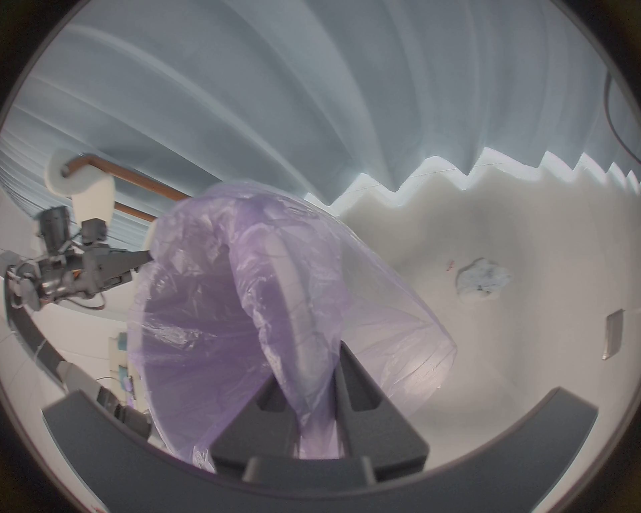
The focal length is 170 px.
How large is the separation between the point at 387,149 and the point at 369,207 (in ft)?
0.66

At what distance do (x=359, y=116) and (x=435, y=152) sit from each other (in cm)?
28.1

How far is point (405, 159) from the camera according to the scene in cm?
39.7

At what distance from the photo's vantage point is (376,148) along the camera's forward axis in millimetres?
341

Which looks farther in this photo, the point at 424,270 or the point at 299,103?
the point at 424,270

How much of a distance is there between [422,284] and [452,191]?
28.1 centimetres

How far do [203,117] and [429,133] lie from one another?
553 millimetres

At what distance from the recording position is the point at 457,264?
0.35 m

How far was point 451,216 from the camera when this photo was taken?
38.7cm

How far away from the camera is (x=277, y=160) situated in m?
0.41

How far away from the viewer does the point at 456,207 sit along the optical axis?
383 mm

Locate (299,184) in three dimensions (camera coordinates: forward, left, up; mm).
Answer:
(506, 61, 222)

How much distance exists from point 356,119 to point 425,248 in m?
0.34

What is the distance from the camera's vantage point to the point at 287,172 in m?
0.47

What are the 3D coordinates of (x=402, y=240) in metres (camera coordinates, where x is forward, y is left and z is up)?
(0.446, -0.225, 0.047)

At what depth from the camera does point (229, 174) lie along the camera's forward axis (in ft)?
1.41

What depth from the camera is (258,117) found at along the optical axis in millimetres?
289

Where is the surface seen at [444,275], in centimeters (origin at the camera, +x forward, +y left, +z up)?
(36.4, -30.2, -4.4)

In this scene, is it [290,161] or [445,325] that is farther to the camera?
[290,161]

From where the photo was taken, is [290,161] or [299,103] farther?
[290,161]

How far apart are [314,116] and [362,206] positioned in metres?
0.30
